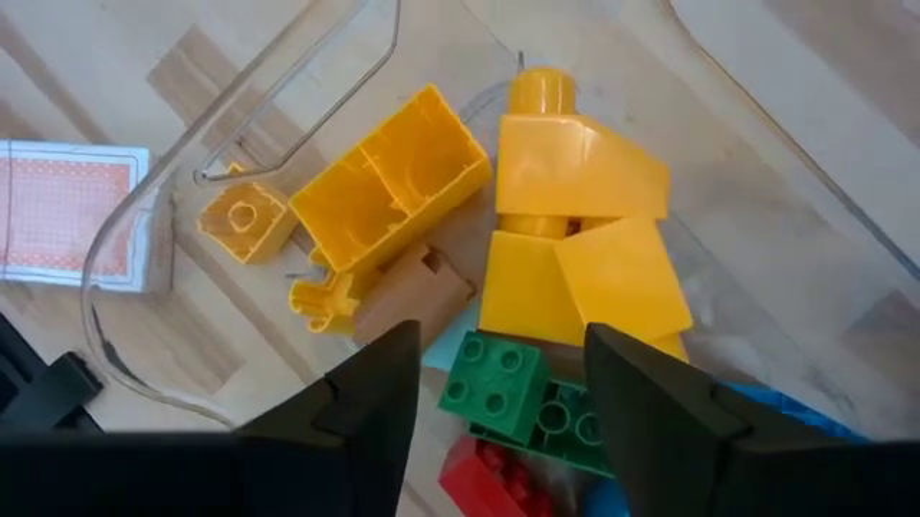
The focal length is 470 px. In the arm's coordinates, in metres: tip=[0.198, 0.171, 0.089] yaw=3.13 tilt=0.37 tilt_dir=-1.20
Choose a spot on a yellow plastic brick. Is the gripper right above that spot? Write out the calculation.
Yellow plastic brick: pixel (378, 198)
Spot straight below the gripper: (513, 306)
Offset right in the picture ≈ -0.051 m
Offset up in the picture ≈ 0.041 m
Picture right, in the arm's axes = (cos(yaw), sin(yaw)) = (cos(3.13), sin(3.13)) = (-1.000, 0.012)
Picture up, in the arm's axes = (-sin(yaw), cos(yaw)) = (-0.012, -1.000)
Move = offset right * picture right + offset up * picture up = -0.051 * (-1.000, 0.012) + 0.041 * (-0.012, -1.000) = (0.051, -0.042) m
Target = tip + move = (0.198, 0.171) + (0.051, -0.042) = (0.249, 0.129) m
Length of the move = sqrt(0.051^2 + (-0.042)^2) = 0.066 m
Lined up (within 0.02 m)? 0.066 >= 0.02, so no
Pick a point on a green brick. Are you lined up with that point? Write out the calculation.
Green brick: pixel (499, 372)
Spot straight below the gripper: (513, 306)
Offset right in the picture ≈ -0.006 m
Offset up in the picture ≈ -0.025 m
Picture right, in the arm's axes = (cos(yaw), sin(yaw)) = (cos(3.13), sin(3.13)) = (-1.000, 0.012)
Picture up, in the arm's axes = (-sin(yaw), cos(yaw)) = (-0.012, -1.000)
Move = offset right * picture right + offset up * picture up = -0.006 * (-1.000, 0.012) + (-0.025) * (-0.012, -1.000) = (0.006, 0.025) m
Target = tip + move = (0.198, 0.171) + (0.006, 0.025) = (0.204, 0.196) m
Length of the move = sqrt(0.006^2 + 0.025^2) = 0.026 m
Lined up (within 0.02 m)? 0.026 >= 0.02, so no
